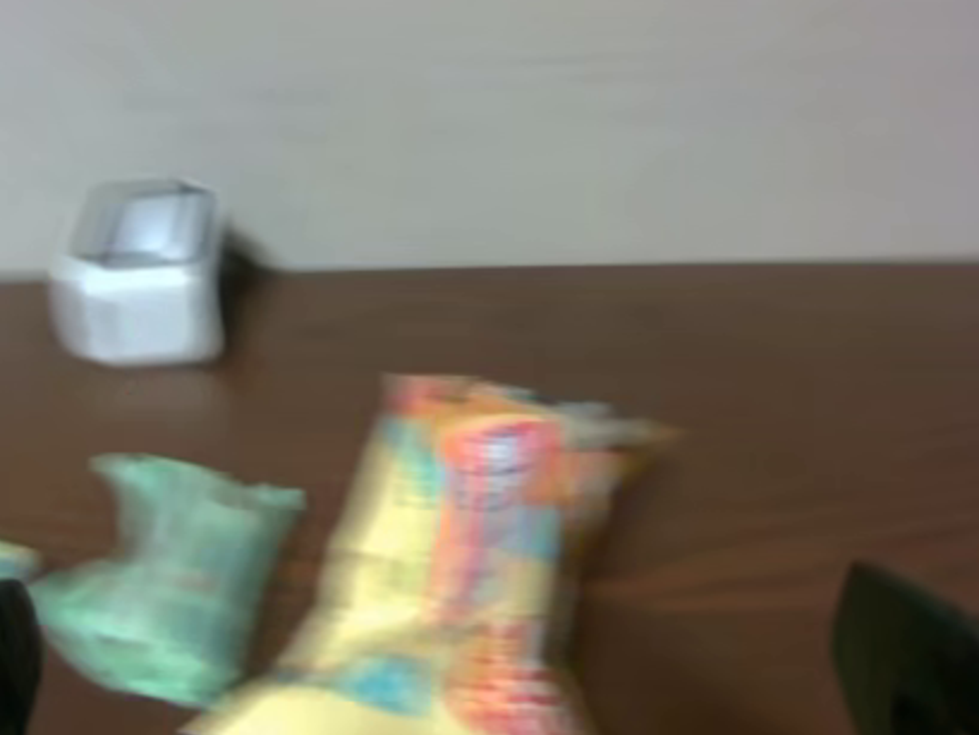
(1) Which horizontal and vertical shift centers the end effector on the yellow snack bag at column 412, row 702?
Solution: You'd go 0 cm left and 11 cm down.
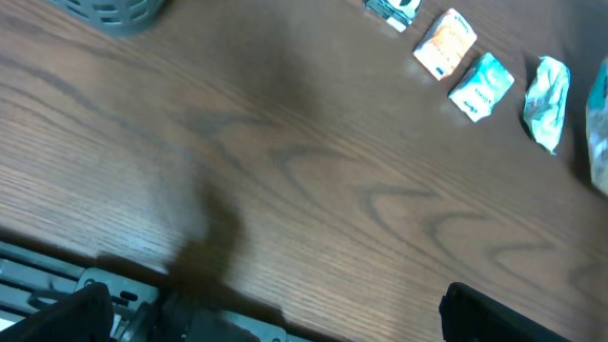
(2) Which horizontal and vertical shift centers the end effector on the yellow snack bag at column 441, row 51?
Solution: You'd go 21 cm right and 3 cm up.
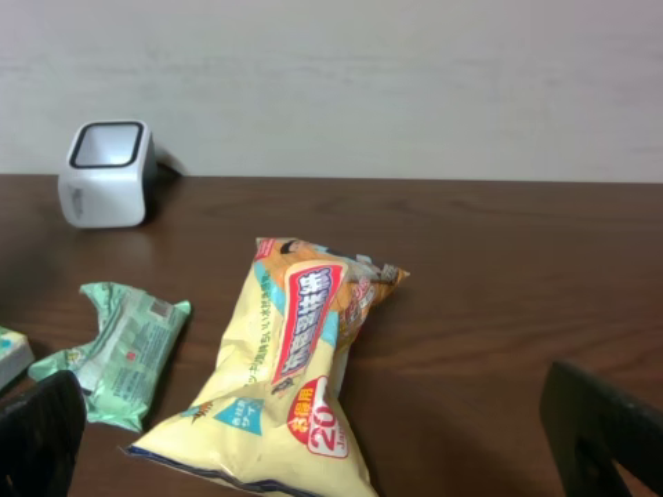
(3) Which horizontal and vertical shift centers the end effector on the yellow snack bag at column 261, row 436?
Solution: You'd go 2 cm left and 10 cm down.
